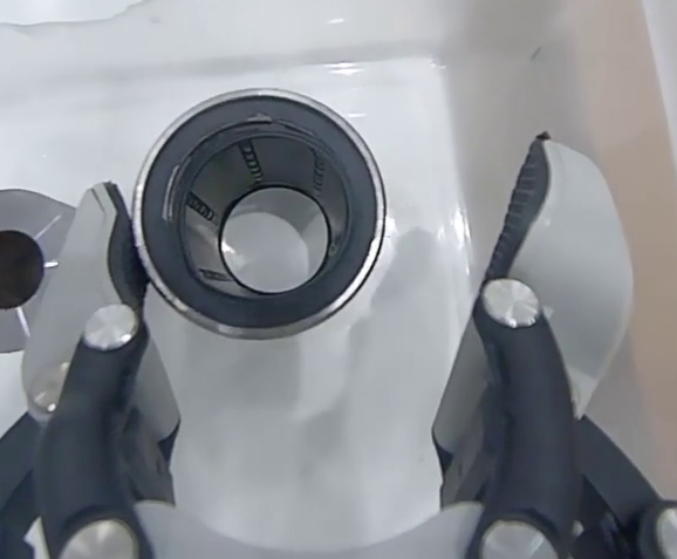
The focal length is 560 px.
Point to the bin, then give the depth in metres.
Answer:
(664, 53), 0.090 metres

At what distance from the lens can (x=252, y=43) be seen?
0.170 m

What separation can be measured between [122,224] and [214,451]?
96 mm

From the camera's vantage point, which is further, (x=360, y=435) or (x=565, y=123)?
(x=360, y=435)

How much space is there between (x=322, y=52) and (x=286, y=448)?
12.8 centimetres

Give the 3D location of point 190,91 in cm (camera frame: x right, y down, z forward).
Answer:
(-5.1, -6.3, 18.2)

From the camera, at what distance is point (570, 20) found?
0.113m

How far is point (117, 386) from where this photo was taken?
8.3 centimetres

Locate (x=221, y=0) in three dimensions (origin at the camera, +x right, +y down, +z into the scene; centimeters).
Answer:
(-3.3, -7.6, 14.3)

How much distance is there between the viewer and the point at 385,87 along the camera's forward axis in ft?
0.606

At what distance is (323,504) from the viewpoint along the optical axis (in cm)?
18.2

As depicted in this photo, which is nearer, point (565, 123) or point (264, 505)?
point (565, 123)

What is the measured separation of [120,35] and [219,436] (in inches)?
4.90

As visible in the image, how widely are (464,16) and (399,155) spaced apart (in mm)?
49

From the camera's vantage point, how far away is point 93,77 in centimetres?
17.8

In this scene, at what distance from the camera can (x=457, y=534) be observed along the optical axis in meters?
0.067

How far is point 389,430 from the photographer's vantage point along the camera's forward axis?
0.600ft
